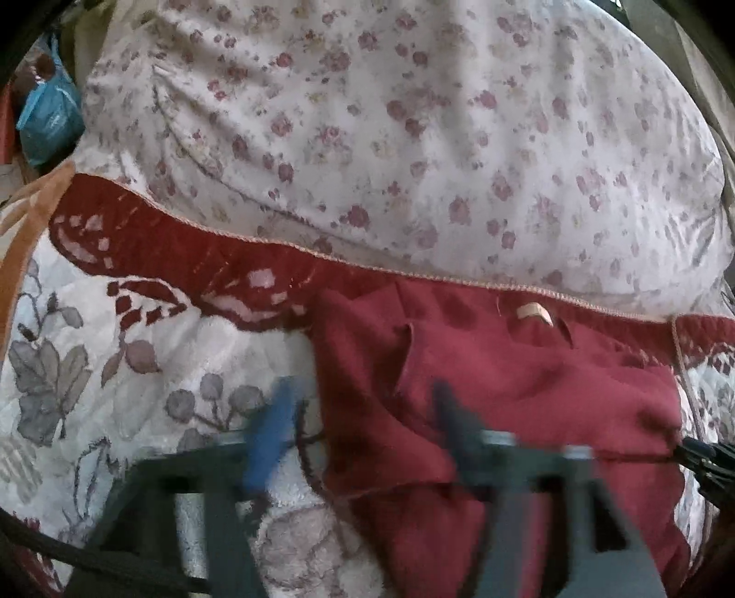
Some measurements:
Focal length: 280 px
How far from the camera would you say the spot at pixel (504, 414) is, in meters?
0.137 m.

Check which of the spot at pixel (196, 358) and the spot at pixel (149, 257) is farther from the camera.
The spot at pixel (149, 257).

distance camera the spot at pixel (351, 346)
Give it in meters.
0.168 m.

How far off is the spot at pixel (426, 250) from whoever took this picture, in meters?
0.303 m.

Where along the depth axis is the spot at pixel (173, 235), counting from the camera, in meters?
0.280 m.

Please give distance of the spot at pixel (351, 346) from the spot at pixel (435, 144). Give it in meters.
0.232 m.

